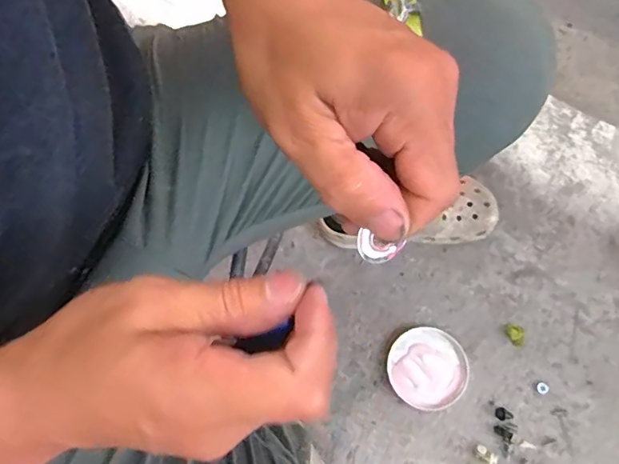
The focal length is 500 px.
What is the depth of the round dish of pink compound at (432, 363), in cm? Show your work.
Edge pixels: (427, 326), (427, 411)
Real span ≈ 11.7 cm
Span in the image = 411 − 326 = 85 px
Depth = focal length × real span ÷ span in the image = 500 × 11.7 ÷ 85 = 68.8 cm
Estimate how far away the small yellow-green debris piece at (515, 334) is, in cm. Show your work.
Edge pixels: (506, 323), (522, 345)
Real span ≈ 3.8 cm
Span in the image = √((522 − 506)² + (345 − 323)²) = 27 px
Depth = focal length × real span ÷ span in the image = 500 × 3.8 ÷ 27 = 70.4 cm
